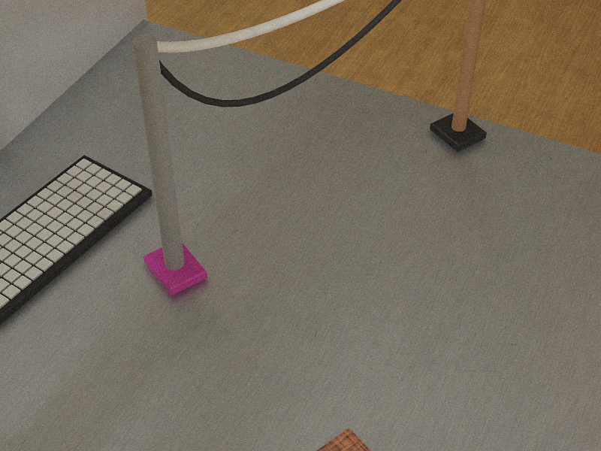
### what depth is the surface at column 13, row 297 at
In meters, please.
1.20 m.

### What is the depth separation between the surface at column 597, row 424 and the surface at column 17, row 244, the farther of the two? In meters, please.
0.17 m.

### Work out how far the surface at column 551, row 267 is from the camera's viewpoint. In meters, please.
1.25 m.

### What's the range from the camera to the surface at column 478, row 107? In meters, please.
2.59 m.

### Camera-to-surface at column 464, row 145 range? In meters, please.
1.41 m.

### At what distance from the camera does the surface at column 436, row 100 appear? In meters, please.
2.61 m.

